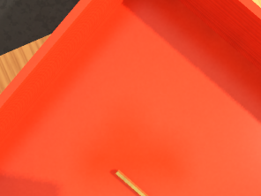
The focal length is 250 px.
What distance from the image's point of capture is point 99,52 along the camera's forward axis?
0.192 metres

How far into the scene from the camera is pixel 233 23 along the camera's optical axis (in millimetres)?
172

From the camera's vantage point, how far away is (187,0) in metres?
0.189

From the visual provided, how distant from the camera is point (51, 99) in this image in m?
0.188

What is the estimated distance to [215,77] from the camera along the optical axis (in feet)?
0.630

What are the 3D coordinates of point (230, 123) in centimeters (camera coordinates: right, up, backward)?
(7.5, -2.0, -18.9)

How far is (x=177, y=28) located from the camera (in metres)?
0.195

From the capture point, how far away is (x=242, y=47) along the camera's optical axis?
18.6 centimetres

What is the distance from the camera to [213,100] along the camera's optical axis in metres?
0.190

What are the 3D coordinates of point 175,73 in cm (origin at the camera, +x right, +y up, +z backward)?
(3.3, 1.7, -19.2)

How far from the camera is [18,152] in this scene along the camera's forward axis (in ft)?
0.602
